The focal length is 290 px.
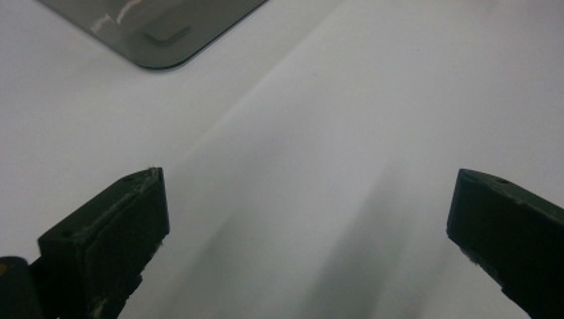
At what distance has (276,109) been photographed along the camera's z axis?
0.151 m

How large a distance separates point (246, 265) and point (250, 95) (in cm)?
8.7

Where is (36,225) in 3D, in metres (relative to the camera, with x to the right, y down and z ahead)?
(-0.099, 0.027, 0.116)

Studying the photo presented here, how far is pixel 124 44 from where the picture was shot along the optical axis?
0.166 m

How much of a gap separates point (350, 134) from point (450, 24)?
123 millimetres

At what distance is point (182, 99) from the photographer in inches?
5.95

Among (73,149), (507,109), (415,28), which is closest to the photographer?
(73,149)

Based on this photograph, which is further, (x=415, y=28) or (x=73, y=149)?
(x=415, y=28)

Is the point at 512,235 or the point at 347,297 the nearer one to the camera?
the point at 512,235

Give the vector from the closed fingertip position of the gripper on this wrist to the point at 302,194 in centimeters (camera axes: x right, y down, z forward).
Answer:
(-0.1, 0.9, 1.6)

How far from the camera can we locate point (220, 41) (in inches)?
6.83

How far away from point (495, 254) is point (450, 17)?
0.188m

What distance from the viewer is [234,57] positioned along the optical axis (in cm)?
16.7

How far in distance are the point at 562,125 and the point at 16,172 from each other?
0.274 m

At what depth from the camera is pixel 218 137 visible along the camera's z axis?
0.462 ft

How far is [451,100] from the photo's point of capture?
16.1cm

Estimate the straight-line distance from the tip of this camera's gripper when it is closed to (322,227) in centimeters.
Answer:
2.6

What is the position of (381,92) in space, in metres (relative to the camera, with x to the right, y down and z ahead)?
(0.056, -0.037, 0.161)

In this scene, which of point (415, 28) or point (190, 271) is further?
point (415, 28)

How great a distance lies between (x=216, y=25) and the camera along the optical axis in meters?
0.178

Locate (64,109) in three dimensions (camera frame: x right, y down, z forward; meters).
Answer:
(-0.109, -0.025, 0.144)

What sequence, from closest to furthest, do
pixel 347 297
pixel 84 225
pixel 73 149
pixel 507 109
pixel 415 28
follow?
pixel 84 225 → pixel 347 297 → pixel 73 149 → pixel 507 109 → pixel 415 28

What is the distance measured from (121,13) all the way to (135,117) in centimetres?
8.4

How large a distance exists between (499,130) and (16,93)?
0.253 metres

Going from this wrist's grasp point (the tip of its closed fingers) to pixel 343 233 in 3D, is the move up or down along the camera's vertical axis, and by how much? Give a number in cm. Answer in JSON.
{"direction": "down", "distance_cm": 2.5}

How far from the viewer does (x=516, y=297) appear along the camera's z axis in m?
0.066

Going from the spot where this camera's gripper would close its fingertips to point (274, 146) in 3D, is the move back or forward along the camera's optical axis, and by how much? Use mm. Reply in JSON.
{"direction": "forward", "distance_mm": 27}
